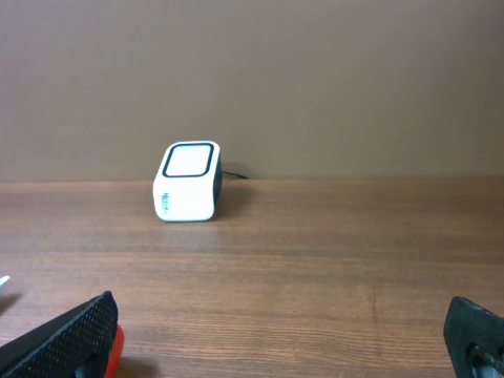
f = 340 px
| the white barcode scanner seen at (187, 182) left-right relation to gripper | Left |
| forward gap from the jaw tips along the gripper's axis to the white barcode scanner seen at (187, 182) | 15.0 inches |
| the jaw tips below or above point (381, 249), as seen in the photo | Below |
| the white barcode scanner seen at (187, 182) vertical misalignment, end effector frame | Down: 5.0 inches |
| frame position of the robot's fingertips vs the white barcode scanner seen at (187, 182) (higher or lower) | Lower |
